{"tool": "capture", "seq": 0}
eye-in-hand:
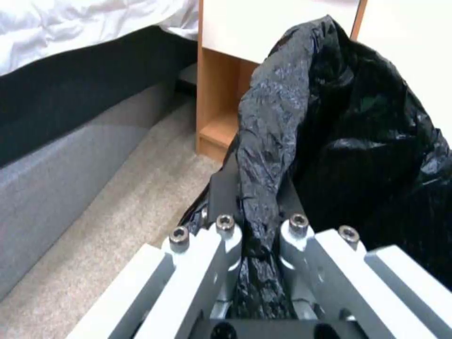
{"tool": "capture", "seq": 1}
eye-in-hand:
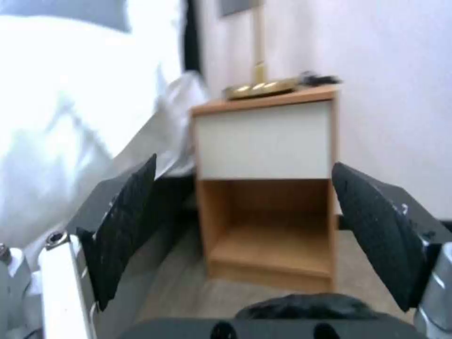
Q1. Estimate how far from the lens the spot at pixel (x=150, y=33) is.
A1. 26.5 inches

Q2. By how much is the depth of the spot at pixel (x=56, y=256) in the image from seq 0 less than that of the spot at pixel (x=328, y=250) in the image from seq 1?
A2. 8.2 inches

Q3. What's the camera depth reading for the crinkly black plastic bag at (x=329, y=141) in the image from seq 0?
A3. 7.4 inches

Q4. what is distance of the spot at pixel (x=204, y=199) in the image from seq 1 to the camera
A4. 28.7 inches

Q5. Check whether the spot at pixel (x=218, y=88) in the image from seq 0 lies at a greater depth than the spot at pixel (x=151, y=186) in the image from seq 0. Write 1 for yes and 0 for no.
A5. 1

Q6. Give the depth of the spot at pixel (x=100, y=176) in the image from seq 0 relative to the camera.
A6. 24.0 inches

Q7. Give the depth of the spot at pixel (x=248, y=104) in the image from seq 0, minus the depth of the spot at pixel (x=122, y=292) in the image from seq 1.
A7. -18.9 inches

